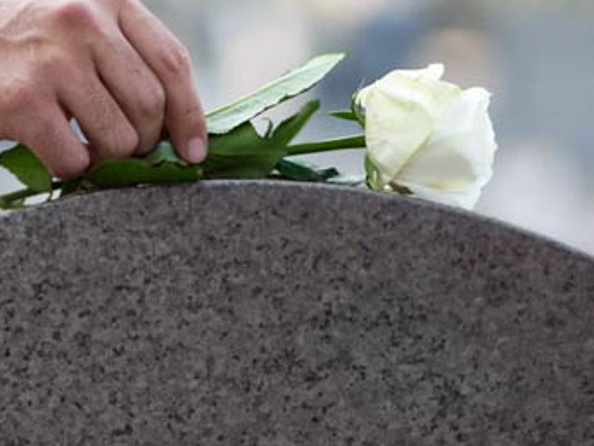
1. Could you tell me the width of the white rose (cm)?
6.4 cm.
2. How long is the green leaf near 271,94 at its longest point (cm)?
7.4 cm.
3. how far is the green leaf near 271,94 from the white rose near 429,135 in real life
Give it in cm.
8.6 cm.
